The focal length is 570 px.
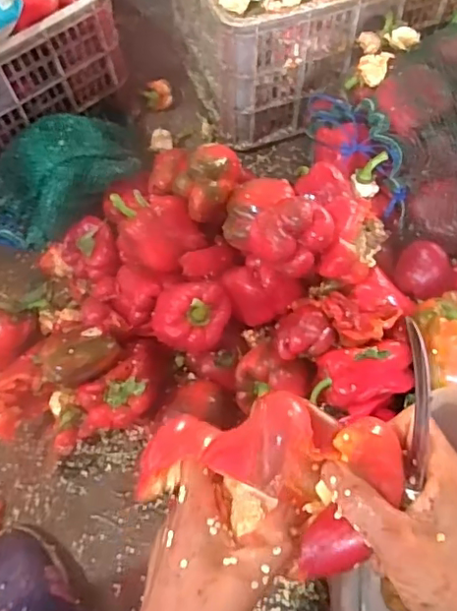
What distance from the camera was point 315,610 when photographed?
2.363 ft

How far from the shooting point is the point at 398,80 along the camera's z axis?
798mm

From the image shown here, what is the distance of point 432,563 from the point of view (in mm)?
288

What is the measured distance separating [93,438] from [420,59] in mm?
726

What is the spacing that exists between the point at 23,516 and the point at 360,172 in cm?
66.7

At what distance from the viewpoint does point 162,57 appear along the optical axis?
1.194m

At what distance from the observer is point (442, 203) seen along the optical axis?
764 millimetres

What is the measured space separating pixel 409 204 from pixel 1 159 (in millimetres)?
643

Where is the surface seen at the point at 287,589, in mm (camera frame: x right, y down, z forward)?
(74, 349, 734)

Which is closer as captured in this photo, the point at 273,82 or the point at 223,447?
the point at 223,447

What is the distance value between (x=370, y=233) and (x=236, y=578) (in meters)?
0.503

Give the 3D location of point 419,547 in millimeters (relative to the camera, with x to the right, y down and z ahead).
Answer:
(95, 120, 292)

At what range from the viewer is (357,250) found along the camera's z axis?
0.701 meters

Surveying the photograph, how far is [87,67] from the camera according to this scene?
92.5cm

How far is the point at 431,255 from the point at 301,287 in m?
0.179

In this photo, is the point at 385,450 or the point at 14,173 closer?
the point at 385,450

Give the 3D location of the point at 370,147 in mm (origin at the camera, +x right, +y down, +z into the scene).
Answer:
(212, -237, 823)

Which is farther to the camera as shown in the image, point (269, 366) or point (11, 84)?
point (11, 84)

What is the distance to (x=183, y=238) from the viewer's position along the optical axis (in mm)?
759

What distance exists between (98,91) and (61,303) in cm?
38.3

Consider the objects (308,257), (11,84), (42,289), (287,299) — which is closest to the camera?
(308,257)

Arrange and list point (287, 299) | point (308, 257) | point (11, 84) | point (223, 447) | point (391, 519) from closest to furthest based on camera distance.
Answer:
1. point (391, 519)
2. point (223, 447)
3. point (308, 257)
4. point (287, 299)
5. point (11, 84)

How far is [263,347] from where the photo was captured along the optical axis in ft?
2.400
